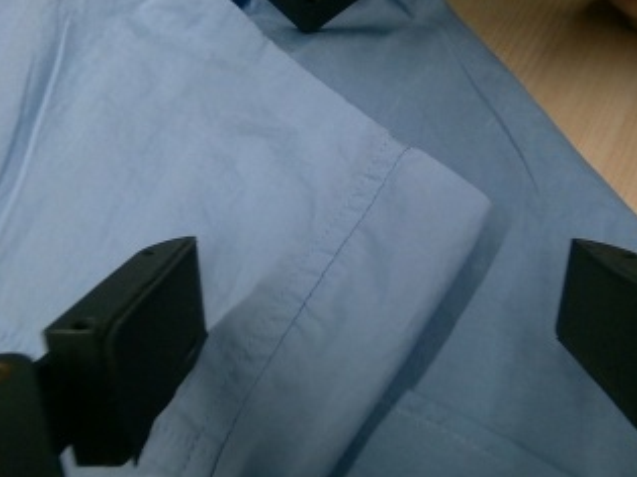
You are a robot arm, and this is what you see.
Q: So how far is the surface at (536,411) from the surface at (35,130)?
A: 6.9 inches
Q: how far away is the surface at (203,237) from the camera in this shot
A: 5.0 inches
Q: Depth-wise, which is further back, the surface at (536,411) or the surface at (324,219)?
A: the surface at (324,219)
